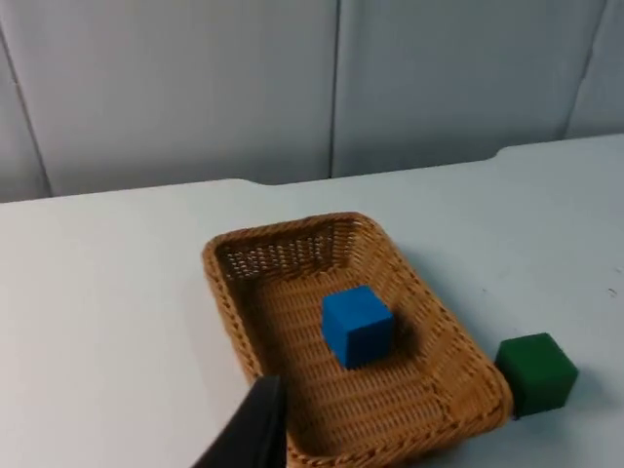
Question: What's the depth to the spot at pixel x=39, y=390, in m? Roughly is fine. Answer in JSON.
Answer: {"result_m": 0.55}

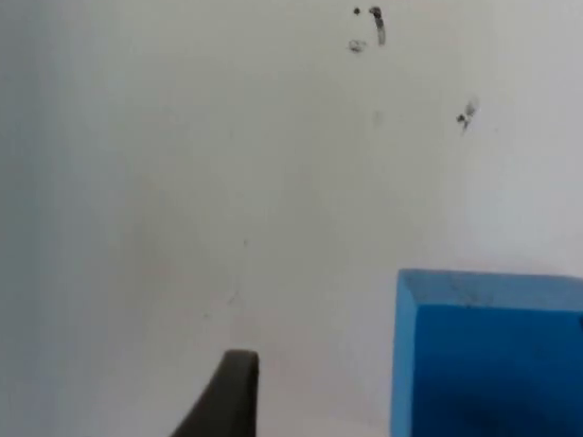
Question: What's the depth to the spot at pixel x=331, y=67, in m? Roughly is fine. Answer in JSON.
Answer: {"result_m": 0.19}

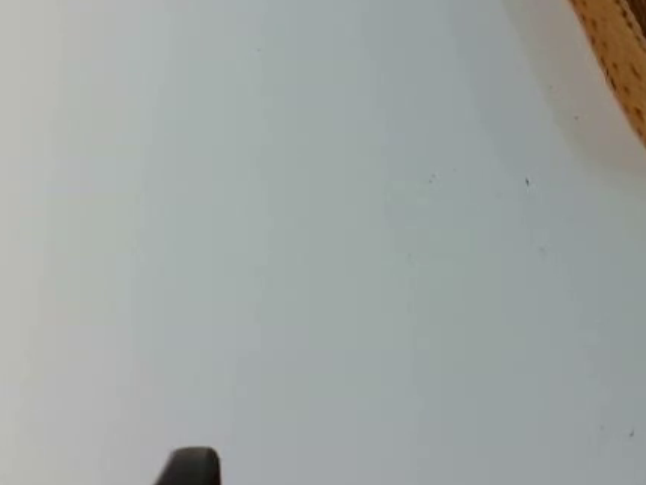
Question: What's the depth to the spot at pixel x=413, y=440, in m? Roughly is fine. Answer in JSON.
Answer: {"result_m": 0.45}

